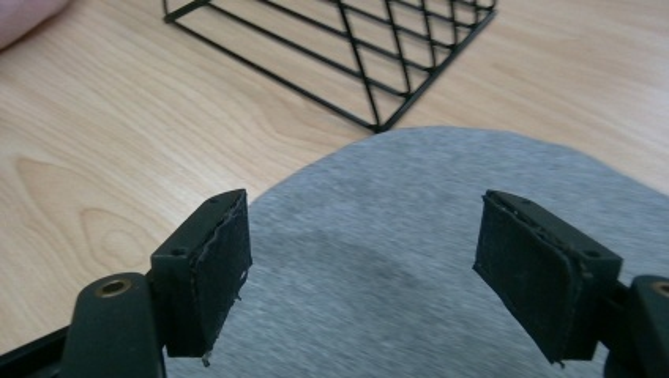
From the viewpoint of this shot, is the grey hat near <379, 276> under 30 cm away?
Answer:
yes
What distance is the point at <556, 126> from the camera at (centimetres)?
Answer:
around 19.5 cm
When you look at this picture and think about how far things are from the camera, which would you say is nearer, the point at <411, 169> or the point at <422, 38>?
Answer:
the point at <411, 169>
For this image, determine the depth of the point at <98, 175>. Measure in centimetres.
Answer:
around 17.6 cm
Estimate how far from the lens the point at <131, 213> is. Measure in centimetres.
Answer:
around 16.3 cm
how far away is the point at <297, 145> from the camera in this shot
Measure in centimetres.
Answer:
around 18.7 cm
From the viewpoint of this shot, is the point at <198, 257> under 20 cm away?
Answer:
yes
